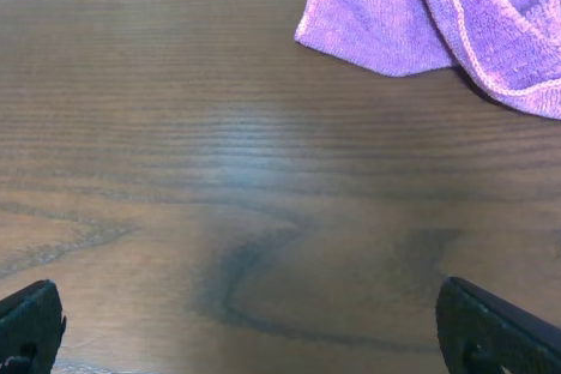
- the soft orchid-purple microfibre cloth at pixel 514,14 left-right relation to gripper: right
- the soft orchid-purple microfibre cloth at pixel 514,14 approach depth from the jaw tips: 141 millimetres
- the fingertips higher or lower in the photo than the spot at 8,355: higher
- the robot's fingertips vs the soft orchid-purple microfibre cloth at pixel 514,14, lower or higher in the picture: lower
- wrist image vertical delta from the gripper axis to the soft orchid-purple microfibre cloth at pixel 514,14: 60 millimetres up
